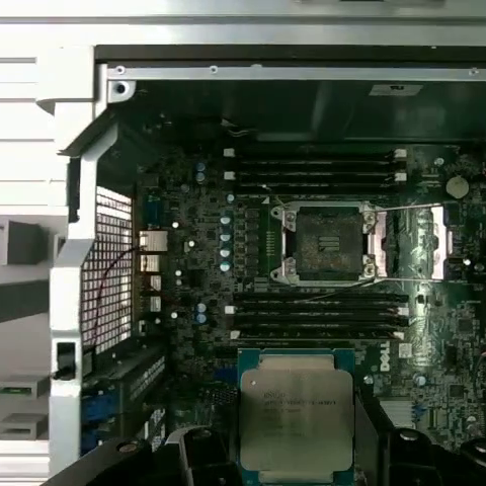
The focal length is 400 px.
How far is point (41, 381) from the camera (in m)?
0.355
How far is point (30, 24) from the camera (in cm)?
38.7
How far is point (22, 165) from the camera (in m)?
0.384
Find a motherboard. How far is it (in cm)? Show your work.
Pixel: (279, 245)
Endpoints: (139, 291), (478, 297)
Size in the image = sqrt((478 - 139)**2 + (297 - 291)**2) = 339 px
Actual size ~ 29.7 cm
Distance from the camera = focal length * actual size / size in the image = 400 * 29.7 / 339 = 35.0 cm
